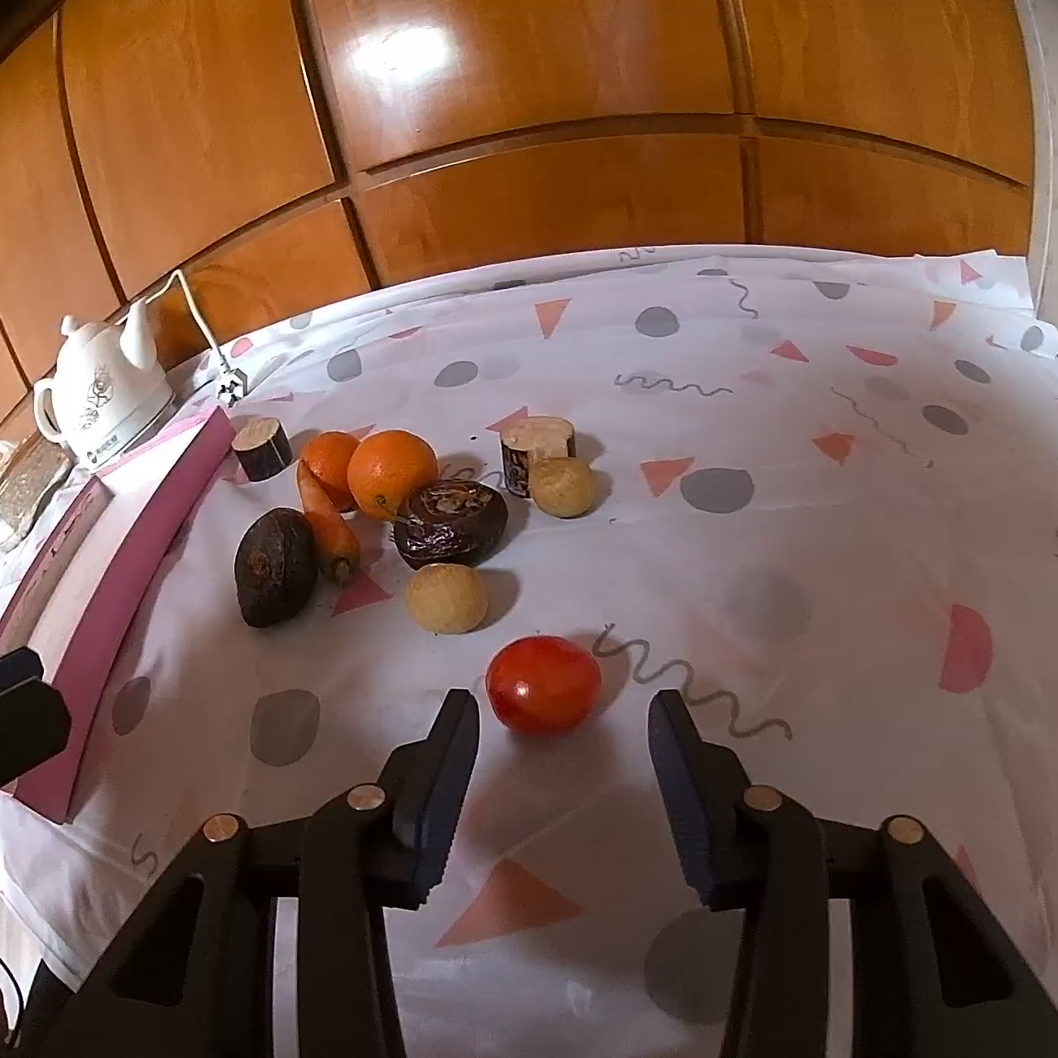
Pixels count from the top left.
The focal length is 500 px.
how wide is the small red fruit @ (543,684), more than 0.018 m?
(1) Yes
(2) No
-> 1
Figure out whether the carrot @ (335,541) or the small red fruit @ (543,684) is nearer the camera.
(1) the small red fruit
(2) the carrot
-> 1
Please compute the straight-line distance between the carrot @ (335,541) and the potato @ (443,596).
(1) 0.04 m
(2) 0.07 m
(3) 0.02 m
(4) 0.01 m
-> 2
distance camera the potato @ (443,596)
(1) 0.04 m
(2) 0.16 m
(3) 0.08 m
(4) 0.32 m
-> 2
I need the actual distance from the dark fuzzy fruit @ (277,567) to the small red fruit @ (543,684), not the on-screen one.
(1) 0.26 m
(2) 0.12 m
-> 2
